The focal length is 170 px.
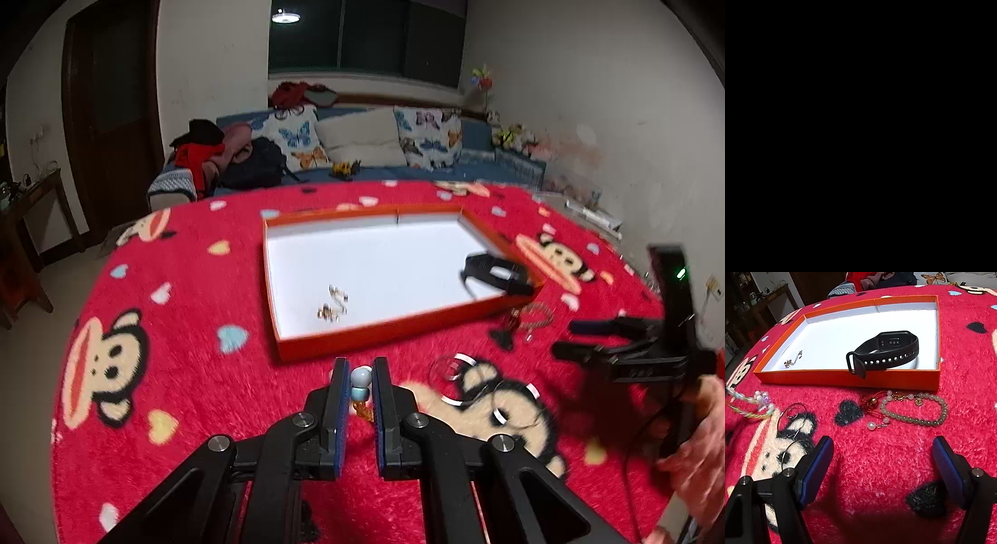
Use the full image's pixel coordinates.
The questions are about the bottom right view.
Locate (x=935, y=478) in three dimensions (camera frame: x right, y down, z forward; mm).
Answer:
(56, 56, 113)

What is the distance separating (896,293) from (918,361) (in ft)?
0.885

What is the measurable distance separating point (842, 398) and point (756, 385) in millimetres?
214

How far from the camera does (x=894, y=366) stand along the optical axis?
145 millimetres

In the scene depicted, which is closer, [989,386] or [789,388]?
[989,386]

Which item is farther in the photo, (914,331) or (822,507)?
(914,331)

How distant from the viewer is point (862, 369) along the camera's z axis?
0.139m

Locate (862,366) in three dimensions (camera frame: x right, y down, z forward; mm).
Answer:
(1, -35, 139)

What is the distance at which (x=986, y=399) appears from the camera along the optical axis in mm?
129

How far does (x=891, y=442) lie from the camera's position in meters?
0.144

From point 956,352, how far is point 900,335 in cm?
7.4

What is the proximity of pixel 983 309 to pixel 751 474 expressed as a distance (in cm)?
45.0

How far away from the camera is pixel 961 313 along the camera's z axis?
21.3 cm

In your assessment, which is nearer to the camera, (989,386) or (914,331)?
(989,386)

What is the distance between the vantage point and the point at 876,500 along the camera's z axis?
0.117m

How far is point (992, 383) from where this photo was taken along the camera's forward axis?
0.442 ft

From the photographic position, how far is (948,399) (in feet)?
0.479
